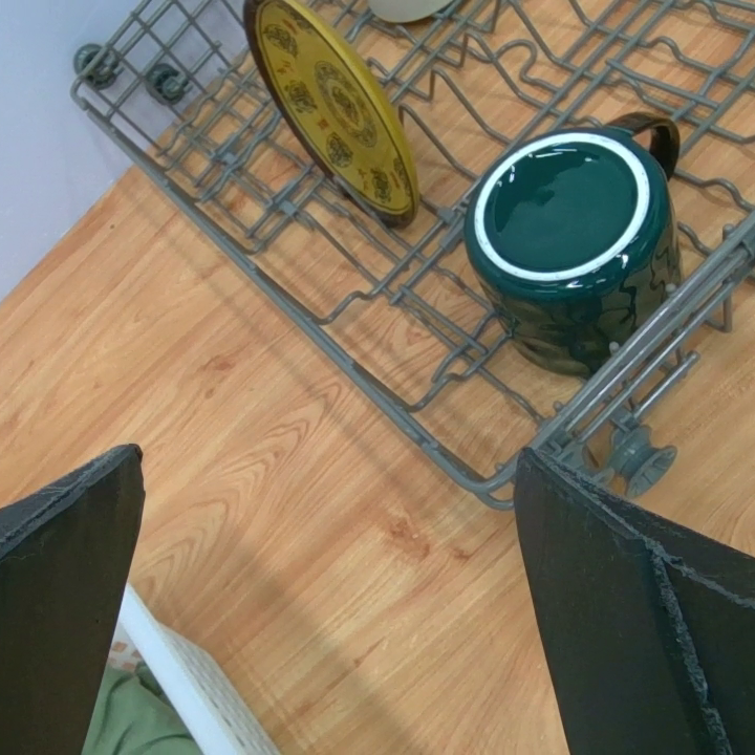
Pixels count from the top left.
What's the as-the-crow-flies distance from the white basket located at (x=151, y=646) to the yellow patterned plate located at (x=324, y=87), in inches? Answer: 11.7
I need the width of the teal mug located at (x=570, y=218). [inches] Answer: 3.3
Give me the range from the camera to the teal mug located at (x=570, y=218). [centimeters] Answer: 27.4
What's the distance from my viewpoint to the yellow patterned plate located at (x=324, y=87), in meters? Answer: 0.377
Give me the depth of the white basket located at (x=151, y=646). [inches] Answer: 11.0
